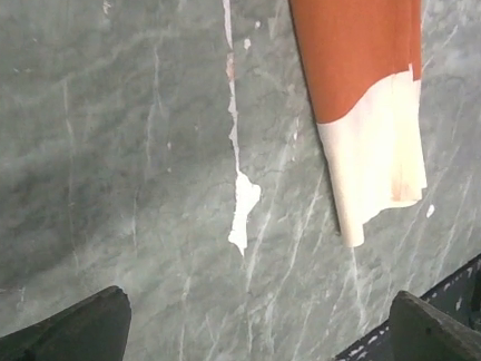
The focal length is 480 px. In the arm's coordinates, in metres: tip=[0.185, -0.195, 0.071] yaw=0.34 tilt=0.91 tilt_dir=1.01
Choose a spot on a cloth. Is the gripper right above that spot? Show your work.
Cloth: at (354, 6)
Spot straight below the gripper: (150, 243)
Offset right in the picture ≈ 0.097 m
Offset up in the picture ≈ 0.090 m
Picture right, in the arm's axes = (cos(yaw), sin(yaw)) = (cos(0.34), sin(0.34)) = (0.943, 0.333)
Picture up, in the arm's axes = (-sin(yaw), cos(yaw)) = (-0.333, 0.943)
Move = offset right × picture right + offset up × picture up = 0.097 × (0.943, 0.333) + 0.090 × (-0.333, 0.943) = (0.062, 0.117) m
Target = tip + move = (0.185, -0.195) + (0.062, 0.117) = (0.247, -0.078) m
Distance to move = √(0.062² + 0.117²) = 0.132 m
Lined up (within 0.02 m)? 0.132 ≥ 0.02, so no
